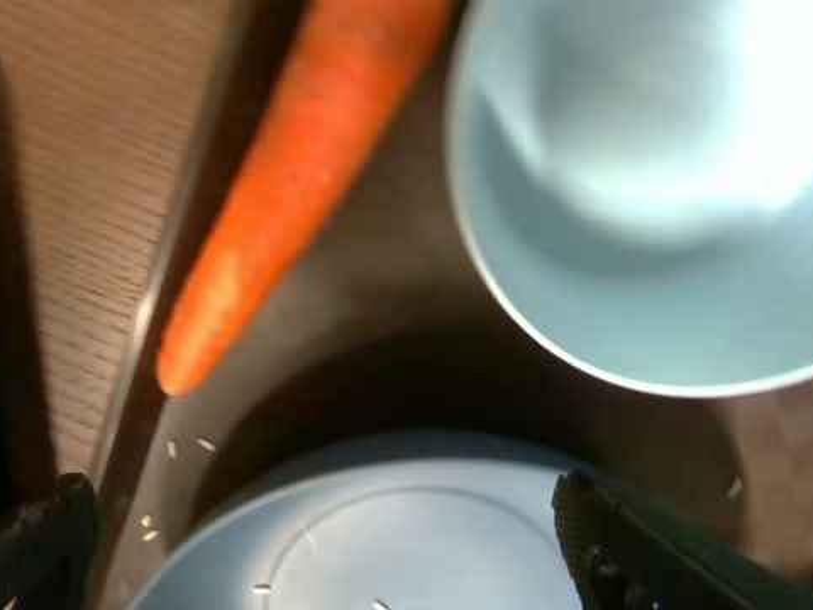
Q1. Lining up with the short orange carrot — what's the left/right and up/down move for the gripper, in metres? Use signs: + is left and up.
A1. (-0.010, 0.071)

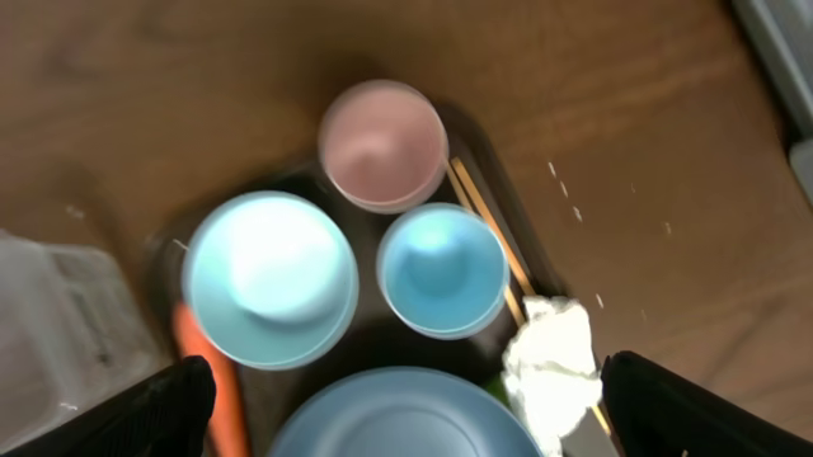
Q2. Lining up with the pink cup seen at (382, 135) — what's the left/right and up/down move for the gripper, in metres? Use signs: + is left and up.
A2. (0.017, 0.010)

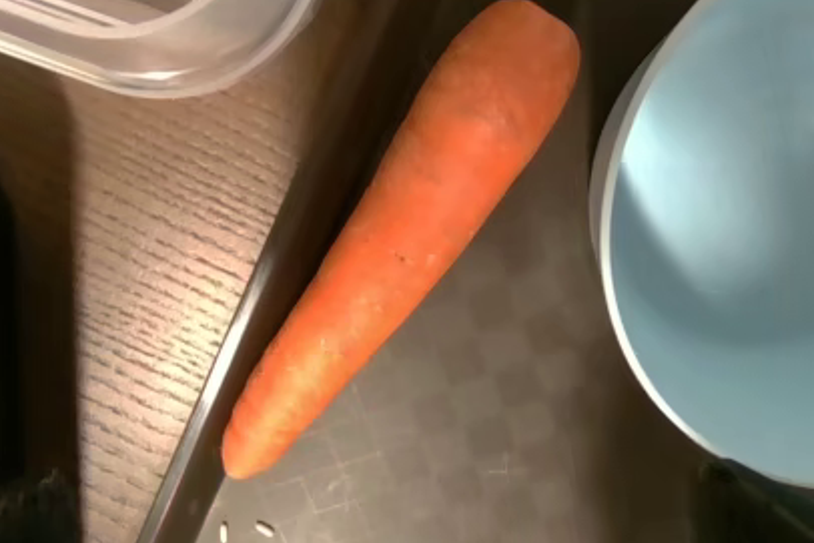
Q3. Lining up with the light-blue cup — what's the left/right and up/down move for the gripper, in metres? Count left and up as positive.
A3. (-0.112, 0.020)

